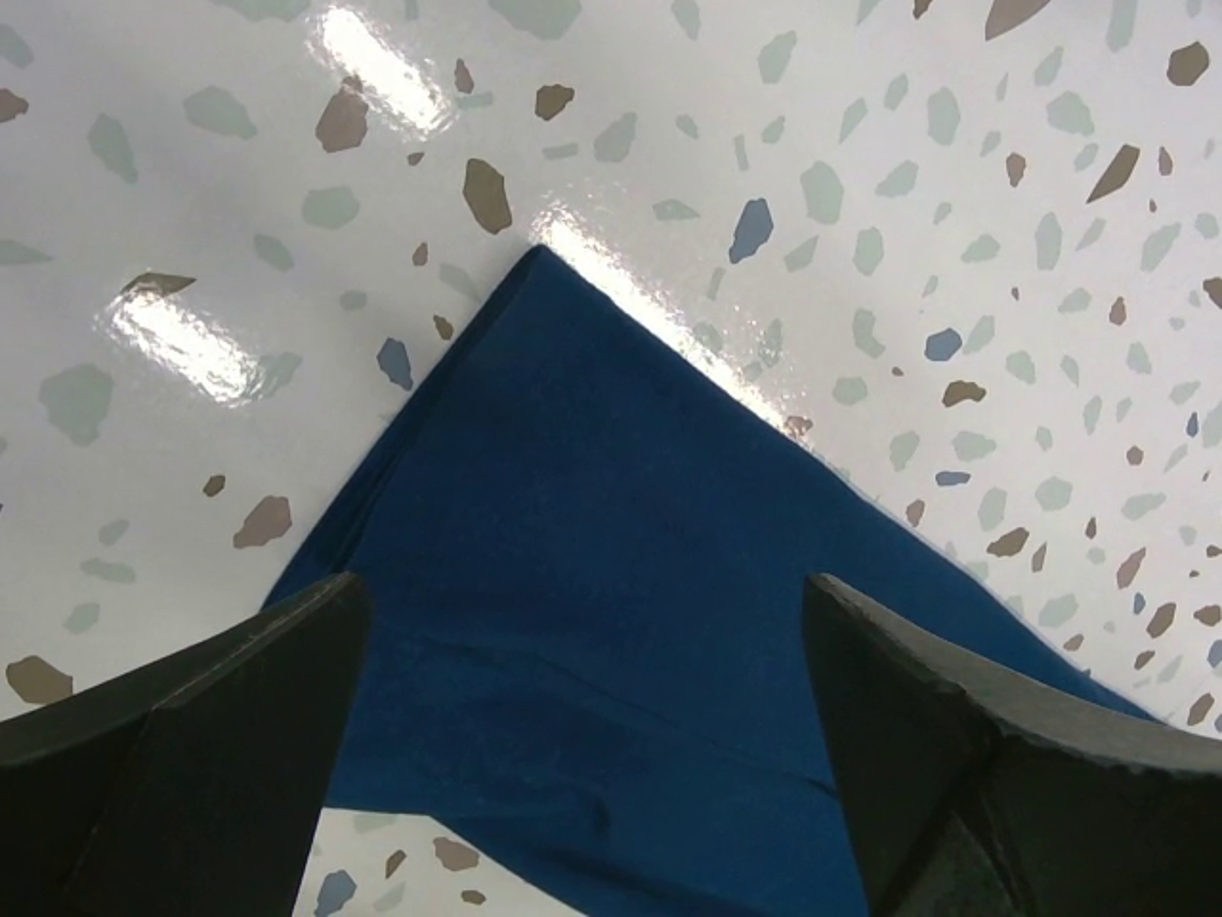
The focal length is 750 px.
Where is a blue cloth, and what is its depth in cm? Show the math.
Location: (583, 535)
Opposite edges: (523, 876), (833, 476)
Size in pixels = √((833 − 523)² + (876 − 476)²) = 506 px
Actual size ≈ 18.5 cm
Distance from the camera = focal length × actual size ÷ size in pixels = 750 × 18.5 ÷ 506 = 27.4 cm
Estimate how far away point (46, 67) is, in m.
0.179
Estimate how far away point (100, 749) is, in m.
0.070
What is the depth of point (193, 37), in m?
0.185
